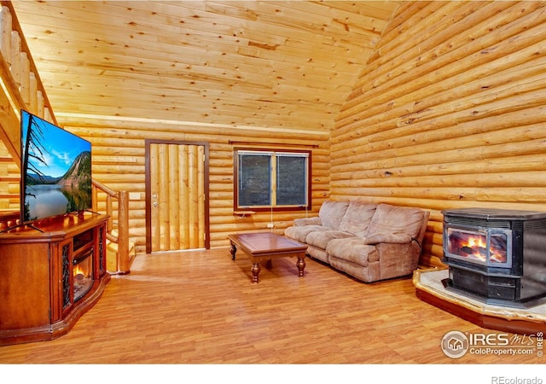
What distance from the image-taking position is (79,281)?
311 cm

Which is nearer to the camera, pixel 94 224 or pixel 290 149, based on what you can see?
pixel 94 224

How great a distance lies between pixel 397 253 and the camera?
151 inches

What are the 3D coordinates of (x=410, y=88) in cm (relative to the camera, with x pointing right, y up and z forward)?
(209, 157, 441)

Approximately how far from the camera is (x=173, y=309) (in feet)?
9.78

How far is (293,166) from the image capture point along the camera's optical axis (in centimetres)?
660

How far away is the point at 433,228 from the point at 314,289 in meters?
2.01

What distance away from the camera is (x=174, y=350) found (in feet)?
7.28

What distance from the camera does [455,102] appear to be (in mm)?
3734

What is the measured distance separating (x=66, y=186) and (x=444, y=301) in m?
4.03

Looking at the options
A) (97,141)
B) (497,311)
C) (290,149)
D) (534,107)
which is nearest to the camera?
(497,311)

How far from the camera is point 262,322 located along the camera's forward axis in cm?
267

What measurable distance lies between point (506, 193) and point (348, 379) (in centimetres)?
274

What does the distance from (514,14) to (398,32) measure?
1.68 metres

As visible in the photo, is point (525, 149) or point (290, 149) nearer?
point (525, 149)

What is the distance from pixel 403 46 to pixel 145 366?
5.13 m

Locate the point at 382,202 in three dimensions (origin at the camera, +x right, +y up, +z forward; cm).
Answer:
(192, -19, 508)

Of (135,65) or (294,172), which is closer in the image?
(135,65)

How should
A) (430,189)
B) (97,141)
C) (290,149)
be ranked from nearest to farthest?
(430,189) → (97,141) → (290,149)

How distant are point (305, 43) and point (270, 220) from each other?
11.6ft

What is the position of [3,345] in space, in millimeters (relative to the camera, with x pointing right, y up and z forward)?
(-2116, -1204, 2287)

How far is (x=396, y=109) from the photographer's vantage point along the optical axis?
4730 mm

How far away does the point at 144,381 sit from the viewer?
1868mm
